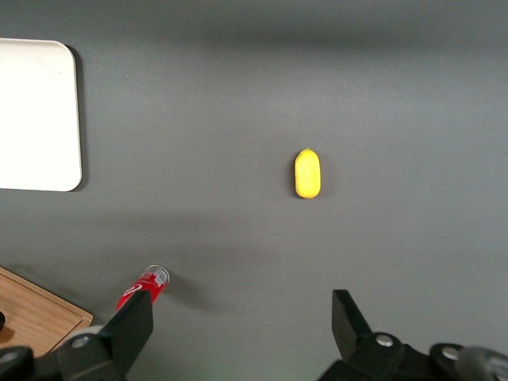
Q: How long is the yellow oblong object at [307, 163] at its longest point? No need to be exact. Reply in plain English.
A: I'd put the yellow oblong object at [307, 163] at 9cm.
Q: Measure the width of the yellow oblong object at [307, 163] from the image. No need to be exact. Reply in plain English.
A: About 4cm.
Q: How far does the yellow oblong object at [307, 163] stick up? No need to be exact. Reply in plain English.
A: Its top is 5cm up.
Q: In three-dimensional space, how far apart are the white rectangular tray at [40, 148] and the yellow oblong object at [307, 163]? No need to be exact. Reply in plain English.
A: Roughly 49cm in a straight line.
